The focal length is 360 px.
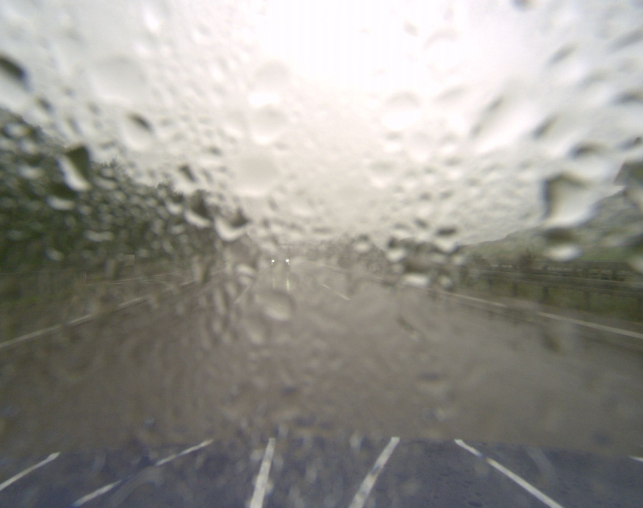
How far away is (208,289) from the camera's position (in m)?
16.6

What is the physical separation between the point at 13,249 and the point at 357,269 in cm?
3669

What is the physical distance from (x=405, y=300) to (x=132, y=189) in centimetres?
5820

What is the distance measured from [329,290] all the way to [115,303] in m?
8.46

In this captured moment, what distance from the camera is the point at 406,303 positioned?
1142 cm

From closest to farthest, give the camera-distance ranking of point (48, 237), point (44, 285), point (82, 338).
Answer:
1. point (82, 338)
2. point (44, 285)
3. point (48, 237)

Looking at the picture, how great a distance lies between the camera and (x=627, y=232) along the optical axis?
336 inches

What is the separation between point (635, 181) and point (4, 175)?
1997 inches

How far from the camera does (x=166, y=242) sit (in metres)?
57.9

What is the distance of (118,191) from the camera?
1837 inches

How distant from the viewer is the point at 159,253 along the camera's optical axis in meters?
55.0

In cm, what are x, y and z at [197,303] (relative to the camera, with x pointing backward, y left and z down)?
(-1231, 446, 173)

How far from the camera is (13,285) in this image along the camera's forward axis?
1105cm

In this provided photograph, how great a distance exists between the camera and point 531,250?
172 ft

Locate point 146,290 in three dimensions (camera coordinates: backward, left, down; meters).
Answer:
(-16.64, 8.67, 1.78)

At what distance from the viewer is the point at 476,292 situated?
47.4 ft

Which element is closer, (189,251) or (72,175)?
(72,175)

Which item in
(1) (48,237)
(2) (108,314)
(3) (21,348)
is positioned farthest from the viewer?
(1) (48,237)

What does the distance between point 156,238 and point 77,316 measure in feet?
154

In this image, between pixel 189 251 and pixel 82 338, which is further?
pixel 189 251

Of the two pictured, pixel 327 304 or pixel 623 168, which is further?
pixel 327 304

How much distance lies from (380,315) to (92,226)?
44.3 m

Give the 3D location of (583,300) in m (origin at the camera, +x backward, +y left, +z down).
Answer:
(-11.20, -7.12, 1.30)
